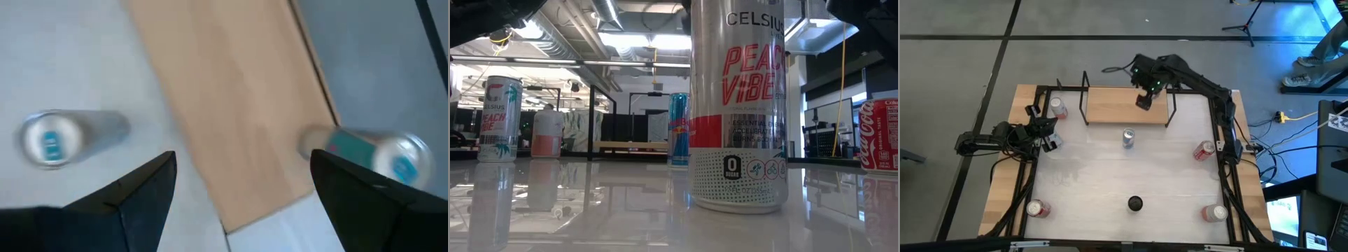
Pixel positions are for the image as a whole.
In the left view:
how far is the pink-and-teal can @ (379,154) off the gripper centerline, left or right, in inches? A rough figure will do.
Right by 5 inches.
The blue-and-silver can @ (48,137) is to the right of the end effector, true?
No.
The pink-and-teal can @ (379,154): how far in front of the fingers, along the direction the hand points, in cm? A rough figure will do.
~7 centimetres.
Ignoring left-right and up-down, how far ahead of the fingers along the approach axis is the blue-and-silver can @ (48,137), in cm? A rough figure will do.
~7 centimetres.
